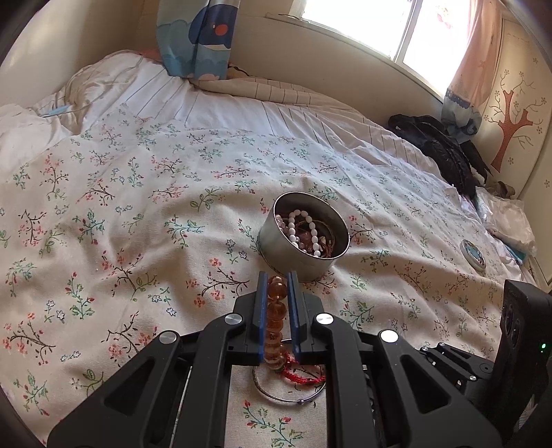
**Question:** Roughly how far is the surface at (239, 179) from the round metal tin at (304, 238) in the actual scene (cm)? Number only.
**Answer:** 12.9

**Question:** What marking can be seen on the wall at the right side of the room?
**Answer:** A reddish-brown tree design

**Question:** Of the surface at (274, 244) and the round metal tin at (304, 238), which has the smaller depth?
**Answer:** surface at (274, 244)

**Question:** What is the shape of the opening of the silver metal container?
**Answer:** The opening of the metal container is round.

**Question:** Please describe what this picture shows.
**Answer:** The picture shows a black gripper over a bed, with strands of beads and other jewellery near its fingers, a metal container holding more beads, and a window with curtains in the background.

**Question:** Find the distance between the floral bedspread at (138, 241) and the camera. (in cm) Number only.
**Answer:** 19.6

